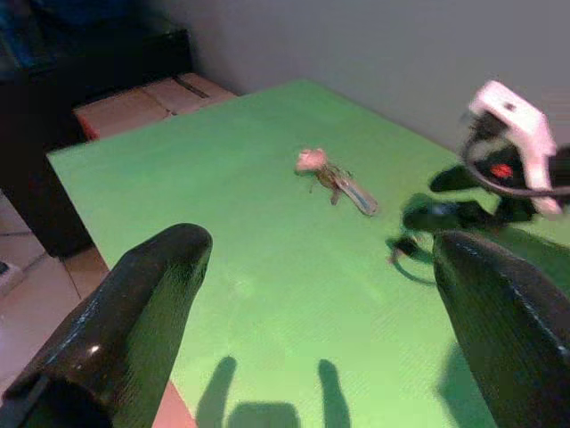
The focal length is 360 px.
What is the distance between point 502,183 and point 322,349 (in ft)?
0.62

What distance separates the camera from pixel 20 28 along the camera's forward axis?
2.920 feet

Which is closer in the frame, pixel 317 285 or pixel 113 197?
pixel 317 285

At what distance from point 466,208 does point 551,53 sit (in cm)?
20.6

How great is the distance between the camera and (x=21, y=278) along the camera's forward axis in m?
0.97

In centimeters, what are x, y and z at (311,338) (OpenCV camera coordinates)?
(1.7, 10.2, 30.0)

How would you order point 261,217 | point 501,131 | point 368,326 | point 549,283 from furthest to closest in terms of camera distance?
point 261,217 → point 368,326 → point 501,131 → point 549,283

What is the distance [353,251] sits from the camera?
369 millimetres

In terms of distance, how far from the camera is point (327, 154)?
19.39 inches

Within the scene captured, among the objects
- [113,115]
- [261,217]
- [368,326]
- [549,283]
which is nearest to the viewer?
[549,283]

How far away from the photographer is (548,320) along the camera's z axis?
0.06 m

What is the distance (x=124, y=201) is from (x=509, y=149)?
1.273ft

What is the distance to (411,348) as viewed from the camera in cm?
29.7

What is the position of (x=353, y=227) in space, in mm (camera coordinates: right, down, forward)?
(68, 14, 393)

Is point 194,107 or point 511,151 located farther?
point 194,107

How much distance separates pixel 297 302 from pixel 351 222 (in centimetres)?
11.9

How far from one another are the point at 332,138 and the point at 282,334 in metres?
0.31

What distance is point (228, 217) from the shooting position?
1.317 feet

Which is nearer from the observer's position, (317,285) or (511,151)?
(511,151)

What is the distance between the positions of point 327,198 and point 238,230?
113 mm

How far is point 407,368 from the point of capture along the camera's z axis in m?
0.28

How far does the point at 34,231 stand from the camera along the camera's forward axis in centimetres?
90.5

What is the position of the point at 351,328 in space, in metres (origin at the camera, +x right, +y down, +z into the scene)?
(0.052, 0.096, 0.307)
